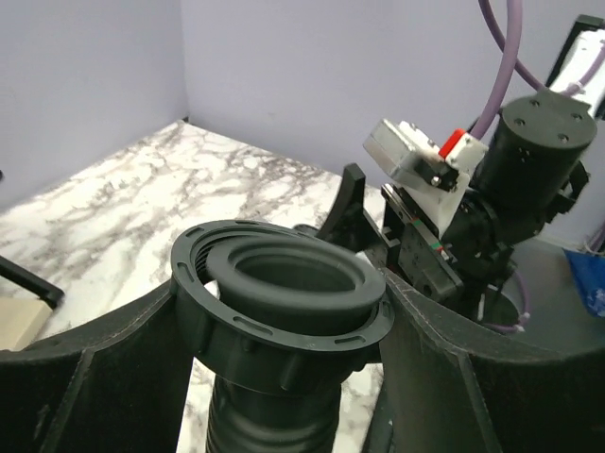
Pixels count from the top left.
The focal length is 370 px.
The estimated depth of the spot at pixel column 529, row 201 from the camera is 26 cm.
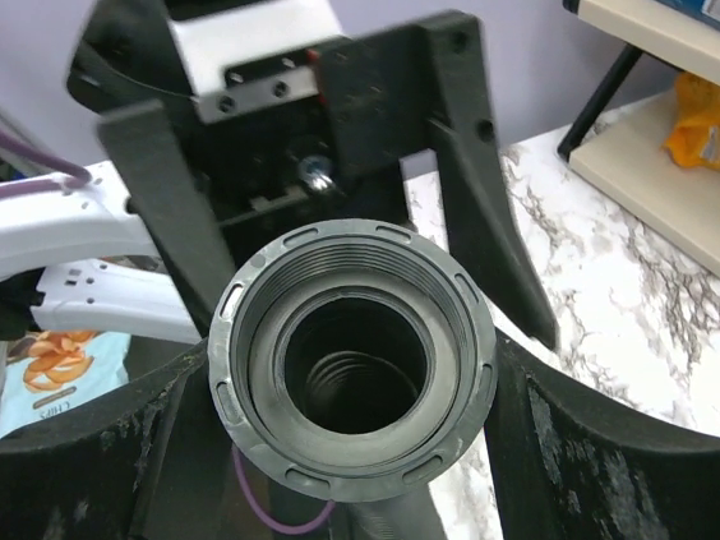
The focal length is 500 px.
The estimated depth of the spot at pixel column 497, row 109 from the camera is 68 cm.
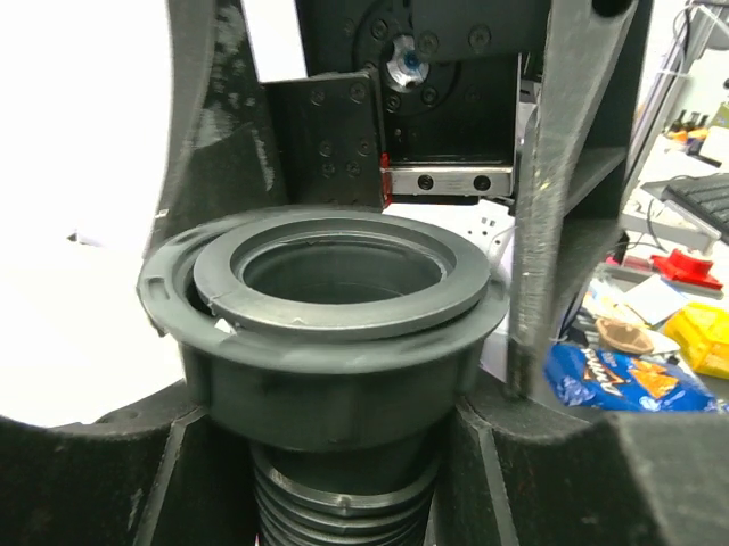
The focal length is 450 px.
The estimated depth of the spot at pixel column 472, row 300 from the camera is 8 cm.
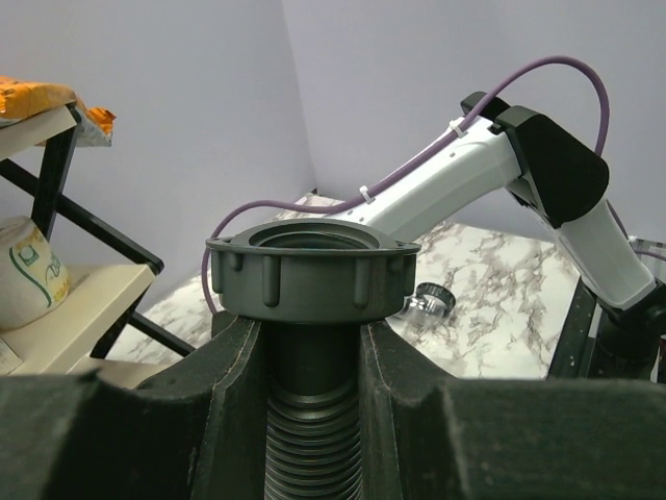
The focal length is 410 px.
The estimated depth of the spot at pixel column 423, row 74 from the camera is 84 cm.
